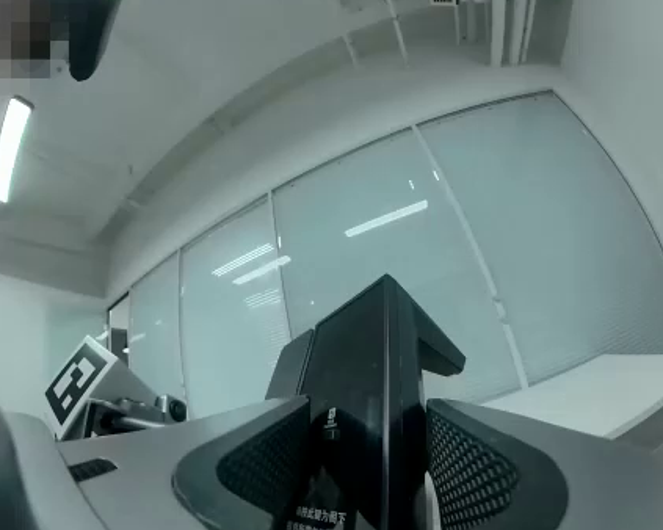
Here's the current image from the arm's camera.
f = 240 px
The surface at (394,416) is it farther from camera than the surface at (307,320)?
(A) Yes (B) No
B
Quick one: depth of the surface at (268,149)?
(A) 391 centimetres (B) 183 centimetres
B
Any idea how far the surface at (307,320) is from the surface at (260,317)?
(A) 158 centimetres (B) 33 centimetres (C) 72 centimetres (D) 15 centimetres
B
Tell me the distance from the camera to the surface at (267,377).
(A) 126 centimetres (B) 193 centimetres (C) 297 centimetres (D) 455 centimetres
A
Tell me how far into the scene the surface at (356,286) sits, measured from the camera.
(A) 61 centimetres (B) 237 centimetres (C) 120 centimetres
C
Work out whether the surface at (260,317) or the surface at (546,331) is the more distant one.
(A) the surface at (260,317) (B) the surface at (546,331)
A
If I drew a straight line from the surface at (356,286) to the surface at (394,416), how long would it be?
(A) 195 centimetres (B) 111 centimetres
B
